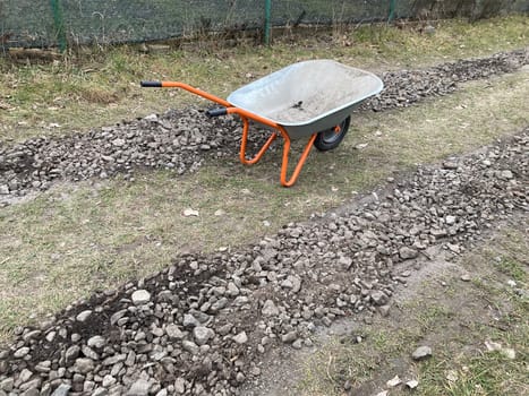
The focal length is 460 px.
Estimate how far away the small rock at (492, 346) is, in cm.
218.4
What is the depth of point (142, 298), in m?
2.309
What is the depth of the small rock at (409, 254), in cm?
272.0
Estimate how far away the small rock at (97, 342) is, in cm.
205.1
